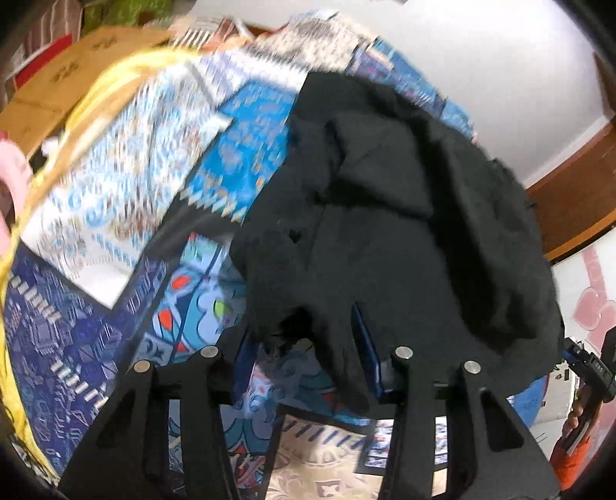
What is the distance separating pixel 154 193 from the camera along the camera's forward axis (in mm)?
170

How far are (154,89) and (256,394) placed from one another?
28.4cm

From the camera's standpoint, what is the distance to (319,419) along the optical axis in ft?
0.459

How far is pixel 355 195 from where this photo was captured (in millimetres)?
216

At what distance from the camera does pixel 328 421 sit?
0.139m

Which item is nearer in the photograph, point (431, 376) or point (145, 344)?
point (431, 376)

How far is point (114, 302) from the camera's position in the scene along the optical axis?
13.7cm

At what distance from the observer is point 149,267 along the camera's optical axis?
0.550ft

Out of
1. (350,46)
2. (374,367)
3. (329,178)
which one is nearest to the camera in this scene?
(374,367)

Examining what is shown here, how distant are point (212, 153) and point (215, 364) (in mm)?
206

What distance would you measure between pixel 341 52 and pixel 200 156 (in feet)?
1.335

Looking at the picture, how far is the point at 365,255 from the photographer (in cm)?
18.9

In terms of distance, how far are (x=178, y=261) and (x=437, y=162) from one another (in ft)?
0.941

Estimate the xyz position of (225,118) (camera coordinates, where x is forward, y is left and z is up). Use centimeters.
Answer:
(24.6, 10.3, 15.8)

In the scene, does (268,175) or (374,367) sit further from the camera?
(268,175)

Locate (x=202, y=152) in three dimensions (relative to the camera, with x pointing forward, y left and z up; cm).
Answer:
(20.6, 10.7, 9.5)

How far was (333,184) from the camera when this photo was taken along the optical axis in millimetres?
215

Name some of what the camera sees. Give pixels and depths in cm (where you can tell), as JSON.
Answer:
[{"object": "black zip-up jacket", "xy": [404, 239], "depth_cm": 20.4}, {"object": "patchwork blue bedspread", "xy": [116, 246], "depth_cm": 14.8}, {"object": "cardboard box", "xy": [77, 73]}]
